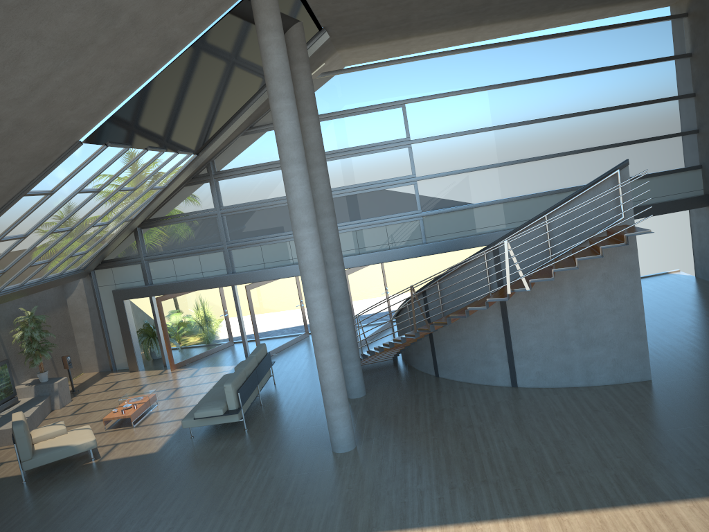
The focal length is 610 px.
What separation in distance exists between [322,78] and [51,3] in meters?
9.41

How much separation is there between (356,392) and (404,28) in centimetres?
783

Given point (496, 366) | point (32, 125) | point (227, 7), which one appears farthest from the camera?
point (496, 366)

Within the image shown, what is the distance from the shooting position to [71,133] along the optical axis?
8.61 meters

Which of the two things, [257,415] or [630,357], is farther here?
[257,415]

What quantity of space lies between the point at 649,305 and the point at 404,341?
7271 mm

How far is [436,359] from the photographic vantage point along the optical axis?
39.3ft

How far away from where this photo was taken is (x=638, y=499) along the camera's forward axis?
6845 millimetres

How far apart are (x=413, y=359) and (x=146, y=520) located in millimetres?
6254

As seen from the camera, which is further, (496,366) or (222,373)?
(222,373)

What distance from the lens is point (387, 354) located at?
42.1 ft

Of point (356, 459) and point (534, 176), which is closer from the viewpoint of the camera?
point (356, 459)

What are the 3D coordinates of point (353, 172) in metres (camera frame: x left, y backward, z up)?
(0.03, -15.04, 2.30)

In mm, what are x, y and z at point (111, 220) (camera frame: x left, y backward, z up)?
(5469, -13837, 1022)

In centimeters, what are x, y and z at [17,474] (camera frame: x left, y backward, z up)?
(587, -1071, -363)

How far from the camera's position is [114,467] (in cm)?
1026

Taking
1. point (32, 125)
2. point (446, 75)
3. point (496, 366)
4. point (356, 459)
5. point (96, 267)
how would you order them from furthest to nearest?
1. point (96, 267)
2. point (446, 75)
3. point (496, 366)
4. point (356, 459)
5. point (32, 125)

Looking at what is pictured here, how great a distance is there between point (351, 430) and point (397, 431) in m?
0.83

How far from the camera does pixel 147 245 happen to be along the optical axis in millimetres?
16193

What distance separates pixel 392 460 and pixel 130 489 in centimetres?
402

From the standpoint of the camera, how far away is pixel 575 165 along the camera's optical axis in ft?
50.0

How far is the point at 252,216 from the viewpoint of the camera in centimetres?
1546

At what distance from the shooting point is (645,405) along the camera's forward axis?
9.21m
